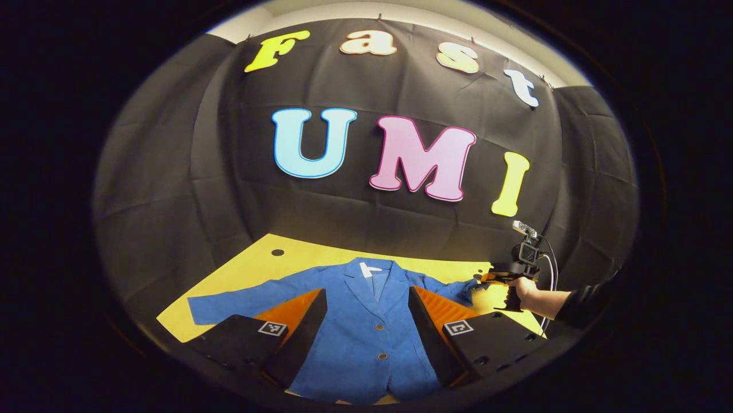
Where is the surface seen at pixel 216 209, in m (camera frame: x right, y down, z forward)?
(-0.741, -0.006, 0.686)

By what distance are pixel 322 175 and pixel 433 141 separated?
1.415ft

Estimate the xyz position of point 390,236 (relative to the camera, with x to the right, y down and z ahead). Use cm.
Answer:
(10.3, 12.4, 74.2)

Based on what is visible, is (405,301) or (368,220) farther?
(368,220)

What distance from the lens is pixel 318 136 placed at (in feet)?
2.00

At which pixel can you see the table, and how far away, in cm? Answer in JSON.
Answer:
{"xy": [240, 275], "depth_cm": 47.8}

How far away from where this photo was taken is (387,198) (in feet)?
2.23

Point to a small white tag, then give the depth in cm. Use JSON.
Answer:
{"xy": [366, 269], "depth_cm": 64.1}

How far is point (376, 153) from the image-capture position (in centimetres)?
62.0

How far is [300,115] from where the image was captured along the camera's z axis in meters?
0.58

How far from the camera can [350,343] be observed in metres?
0.31

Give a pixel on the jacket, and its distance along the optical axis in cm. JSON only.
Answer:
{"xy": [366, 338], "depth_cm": 32.9}

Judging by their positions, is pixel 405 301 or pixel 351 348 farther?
pixel 405 301

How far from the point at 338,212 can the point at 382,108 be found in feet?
1.58

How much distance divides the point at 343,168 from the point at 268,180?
339mm

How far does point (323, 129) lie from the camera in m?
0.60

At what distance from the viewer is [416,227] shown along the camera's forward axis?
2.313 feet

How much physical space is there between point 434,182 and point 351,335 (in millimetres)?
602

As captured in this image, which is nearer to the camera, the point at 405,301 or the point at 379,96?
the point at 405,301

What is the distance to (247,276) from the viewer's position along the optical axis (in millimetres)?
487
